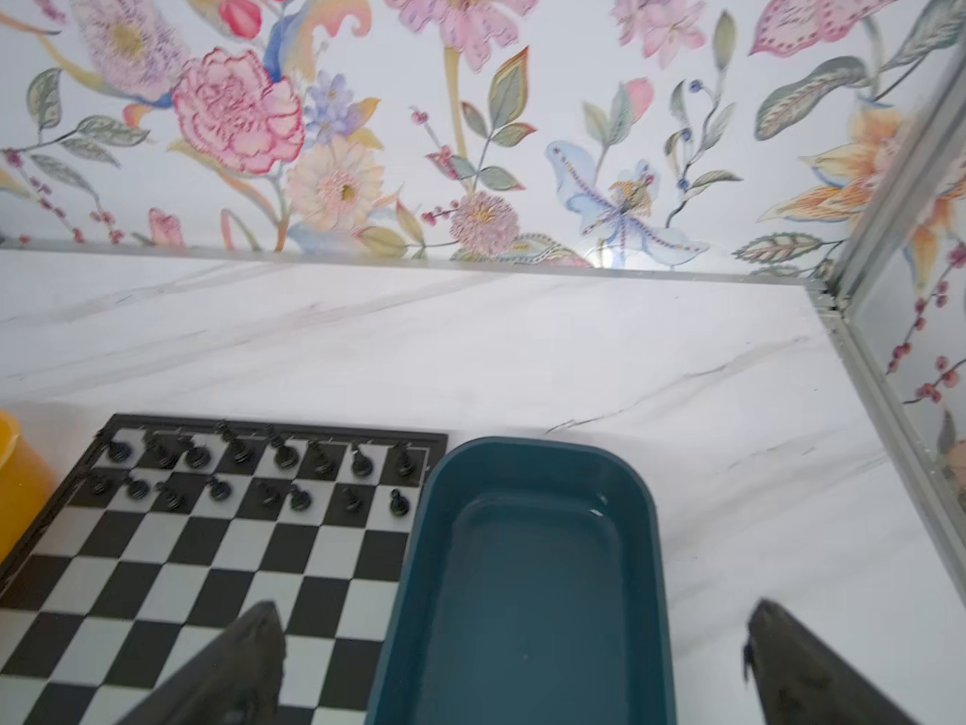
Where do I need to move, side to side and up and down, to be pointing at the blue tray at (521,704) in inches?
right by 0.4 inches; down by 9.4 inches
How far forward of the tool tip is the blue tray, along the tool axis in inches?
4.6 inches
